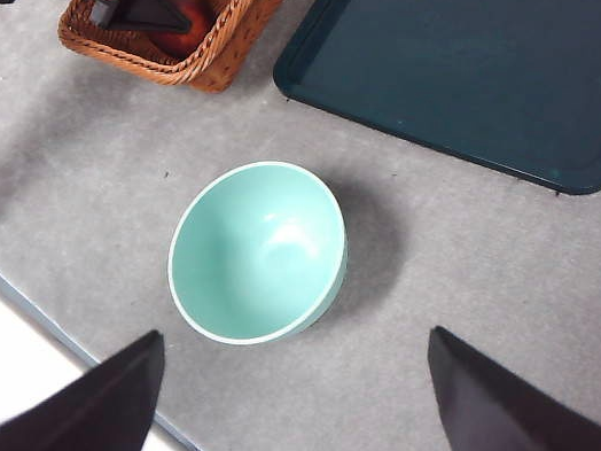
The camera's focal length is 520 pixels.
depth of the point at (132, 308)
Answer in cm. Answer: 40.6 cm
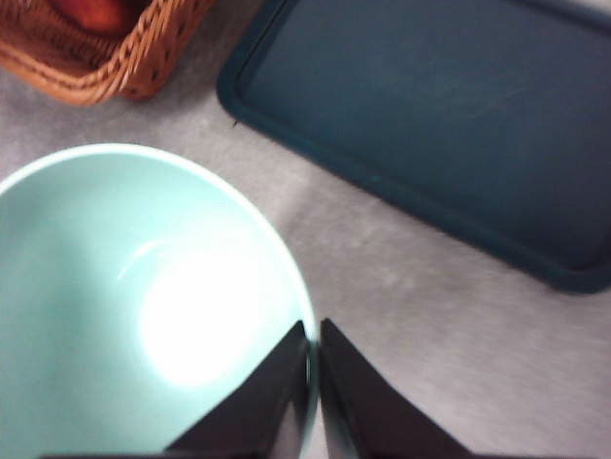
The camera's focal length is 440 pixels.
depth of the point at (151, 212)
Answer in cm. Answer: 14.5 cm
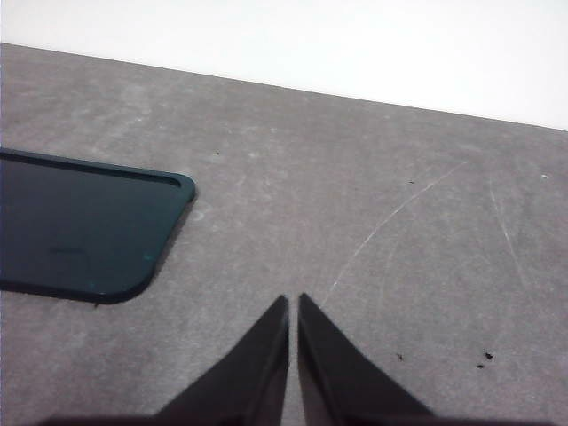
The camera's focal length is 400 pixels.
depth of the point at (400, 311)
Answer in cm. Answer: 28.6 cm
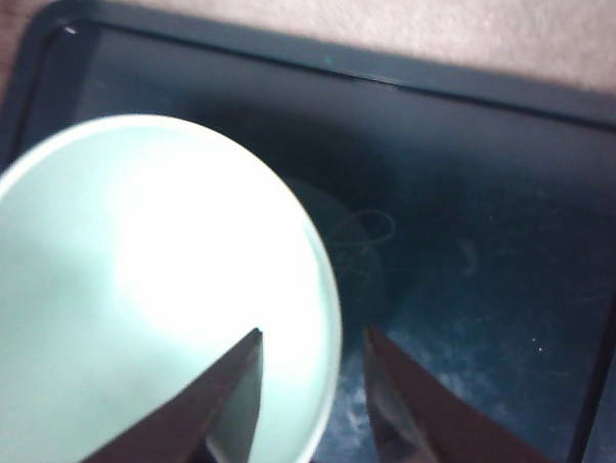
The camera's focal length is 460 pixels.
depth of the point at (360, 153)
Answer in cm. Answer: 17.2 cm
